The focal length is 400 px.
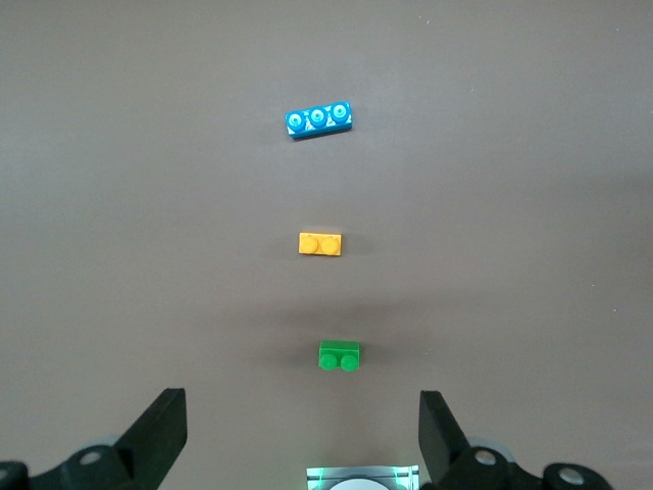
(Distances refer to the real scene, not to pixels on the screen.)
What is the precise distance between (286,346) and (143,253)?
11.01 inches

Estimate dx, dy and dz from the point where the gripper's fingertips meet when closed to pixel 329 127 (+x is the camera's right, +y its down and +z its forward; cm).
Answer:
(0.9, -24.0, 41.1)

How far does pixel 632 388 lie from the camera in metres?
0.648

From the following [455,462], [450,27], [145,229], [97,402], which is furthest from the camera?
[97,402]

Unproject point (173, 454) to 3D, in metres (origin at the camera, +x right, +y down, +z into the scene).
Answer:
(-0.056, 0.073, 0.140)

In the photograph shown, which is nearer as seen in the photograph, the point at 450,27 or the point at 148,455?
the point at 148,455

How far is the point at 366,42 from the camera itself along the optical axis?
1.915ft

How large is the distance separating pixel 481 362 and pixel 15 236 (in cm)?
79.6

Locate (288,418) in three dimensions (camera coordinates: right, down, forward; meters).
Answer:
(-0.071, 0.290, 0.679)

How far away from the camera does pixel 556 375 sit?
649mm

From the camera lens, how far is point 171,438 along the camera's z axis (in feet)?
0.457

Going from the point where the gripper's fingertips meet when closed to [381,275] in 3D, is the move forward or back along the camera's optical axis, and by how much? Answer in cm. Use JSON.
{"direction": "forward", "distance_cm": 47.1}

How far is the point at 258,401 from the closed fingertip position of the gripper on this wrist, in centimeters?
56.0

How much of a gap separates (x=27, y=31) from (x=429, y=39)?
607 millimetres

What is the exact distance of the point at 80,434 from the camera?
698 mm

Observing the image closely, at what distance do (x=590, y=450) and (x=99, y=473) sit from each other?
0.810 m

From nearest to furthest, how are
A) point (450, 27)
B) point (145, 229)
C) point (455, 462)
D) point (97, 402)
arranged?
point (455, 462)
point (450, 27)
point (145, 229)
point (97, 402)

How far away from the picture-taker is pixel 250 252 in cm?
63.8

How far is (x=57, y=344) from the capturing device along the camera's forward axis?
67.3cm

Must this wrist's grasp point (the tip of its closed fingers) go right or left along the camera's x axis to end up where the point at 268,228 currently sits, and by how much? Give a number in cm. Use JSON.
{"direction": "left", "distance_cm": 8.7}

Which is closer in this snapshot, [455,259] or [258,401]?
[455,259]

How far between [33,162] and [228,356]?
0.443 meters

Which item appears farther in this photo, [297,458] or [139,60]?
[297,458]

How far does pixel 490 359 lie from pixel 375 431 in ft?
0.749

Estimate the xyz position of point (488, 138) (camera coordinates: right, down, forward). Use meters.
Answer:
(0.241, -0.169, 0.598)

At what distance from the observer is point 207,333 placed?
661 millimetres

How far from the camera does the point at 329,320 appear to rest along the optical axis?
65.0 cm
